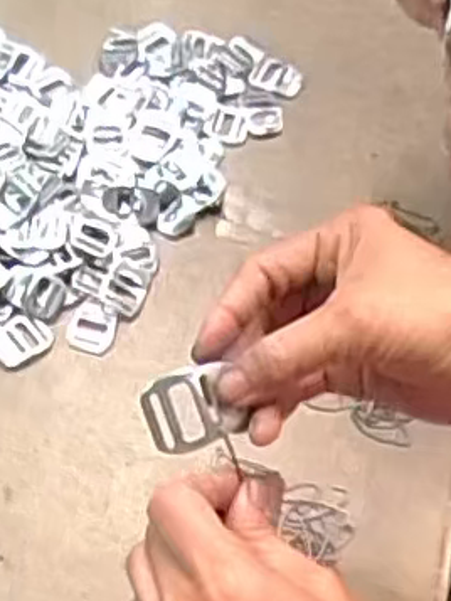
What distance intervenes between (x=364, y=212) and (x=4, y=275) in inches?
12.48

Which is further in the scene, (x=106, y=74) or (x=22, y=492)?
(x=106, y=74)

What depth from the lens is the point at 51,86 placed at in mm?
697

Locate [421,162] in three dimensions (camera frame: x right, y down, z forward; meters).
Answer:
(0.135, -0.094, 0.695)

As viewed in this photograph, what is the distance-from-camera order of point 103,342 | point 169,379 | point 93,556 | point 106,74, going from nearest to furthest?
1. point 169,379
2. point 93,556
3. point 103,342
4. point 106,74

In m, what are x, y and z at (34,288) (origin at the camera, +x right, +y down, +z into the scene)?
(-0.124, -0.008, 0.615)

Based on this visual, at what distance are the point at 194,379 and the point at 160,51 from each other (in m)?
0.429

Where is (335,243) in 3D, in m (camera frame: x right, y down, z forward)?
(0.040, -0.020, 0.356)

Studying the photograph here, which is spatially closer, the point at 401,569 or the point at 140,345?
the point at 401,569

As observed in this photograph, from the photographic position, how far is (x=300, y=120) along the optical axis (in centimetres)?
70.7

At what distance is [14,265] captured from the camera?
2.027 feet

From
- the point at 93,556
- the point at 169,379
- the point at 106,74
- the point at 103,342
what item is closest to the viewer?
the point at 169,379

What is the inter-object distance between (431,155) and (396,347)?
0.394 m

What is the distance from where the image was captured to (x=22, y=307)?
609mm

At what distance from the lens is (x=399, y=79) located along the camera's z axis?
738mm

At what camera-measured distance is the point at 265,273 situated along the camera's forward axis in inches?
14.02

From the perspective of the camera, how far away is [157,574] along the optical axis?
328mm

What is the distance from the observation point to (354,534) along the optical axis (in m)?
0.560

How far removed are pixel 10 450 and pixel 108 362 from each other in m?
0.084

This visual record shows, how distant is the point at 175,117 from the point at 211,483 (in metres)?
0.394

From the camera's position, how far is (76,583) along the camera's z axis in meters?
0.533

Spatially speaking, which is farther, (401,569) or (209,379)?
(401,569)

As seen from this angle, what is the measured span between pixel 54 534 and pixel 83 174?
0.252m
